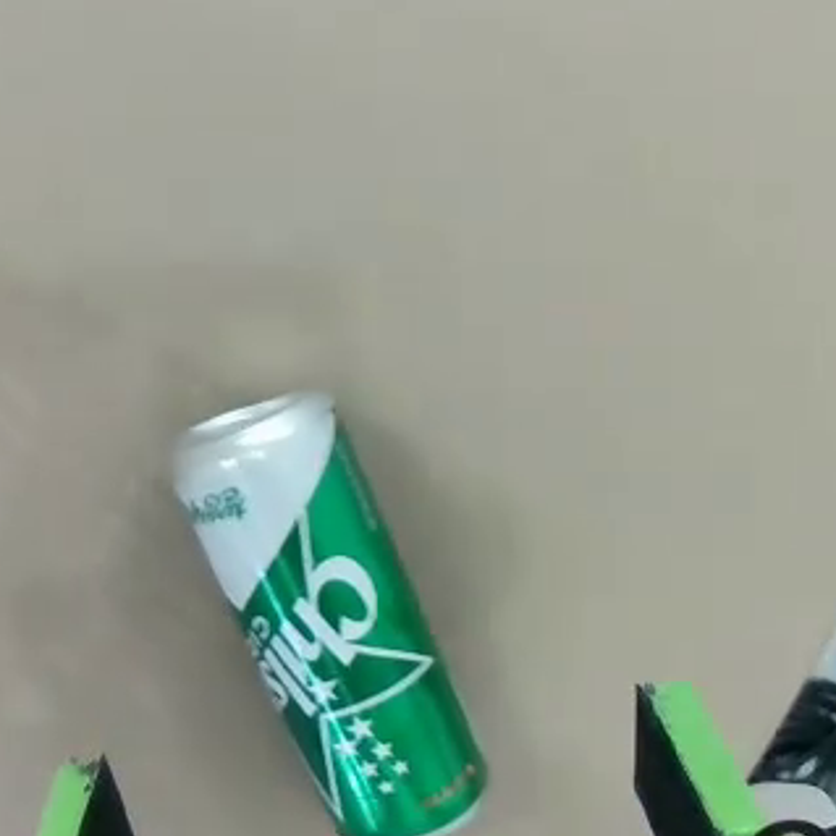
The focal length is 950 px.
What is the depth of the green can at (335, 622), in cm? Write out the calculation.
Physical size ≈ 4.9 cm
Opposite edges: (254, 658), (412, 588)
Size in the image = √((412 - 254)² + (658 - 588)²) = 173 px
Distance = focal length × physical size / size in the image = 950 × 4.9 / 173 = 26.9 cm
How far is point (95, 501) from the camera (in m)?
0.294
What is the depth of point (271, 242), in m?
0.292
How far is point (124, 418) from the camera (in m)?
0.292
